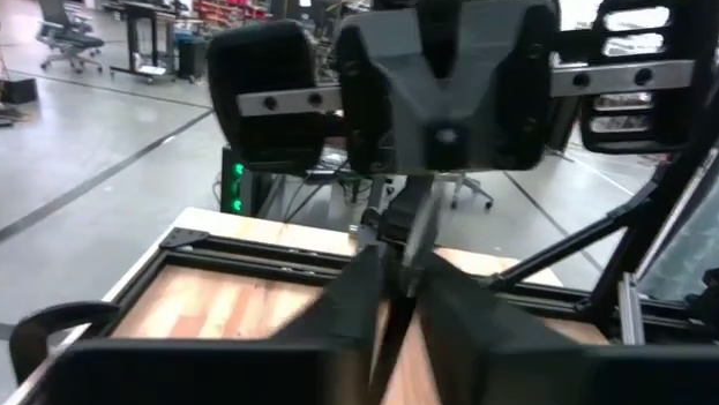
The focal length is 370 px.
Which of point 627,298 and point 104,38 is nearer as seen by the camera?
point 627,298

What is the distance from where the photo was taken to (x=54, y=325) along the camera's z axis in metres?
0.408

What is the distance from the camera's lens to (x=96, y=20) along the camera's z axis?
569.4cm

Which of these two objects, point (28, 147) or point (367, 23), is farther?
point (28, 147)

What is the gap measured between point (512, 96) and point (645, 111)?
0.065 m

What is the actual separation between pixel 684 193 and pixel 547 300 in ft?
0.876

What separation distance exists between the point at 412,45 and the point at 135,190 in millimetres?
2783

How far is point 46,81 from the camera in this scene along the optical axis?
419.3 centimetres

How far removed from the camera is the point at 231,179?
2.018m

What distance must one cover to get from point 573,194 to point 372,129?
4494mm

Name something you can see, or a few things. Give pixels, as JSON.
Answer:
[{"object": "thin dark brush handle", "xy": [397, 306]}]

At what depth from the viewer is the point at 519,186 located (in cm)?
393.8

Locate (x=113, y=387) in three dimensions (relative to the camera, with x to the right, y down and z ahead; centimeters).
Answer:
(-2.4, 1.8, 3.5)

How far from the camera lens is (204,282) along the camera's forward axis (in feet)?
1.846

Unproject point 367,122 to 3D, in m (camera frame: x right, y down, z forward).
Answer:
(0.003, -0.030, 0.143)

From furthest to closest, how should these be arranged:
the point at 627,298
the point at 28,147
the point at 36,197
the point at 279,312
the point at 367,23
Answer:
the point at 28,147
the point at 36,197
the point at 627,298
the point at 279,312
the point at 367,23

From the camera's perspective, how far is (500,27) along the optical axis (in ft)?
0.396

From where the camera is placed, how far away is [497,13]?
0.122 metres
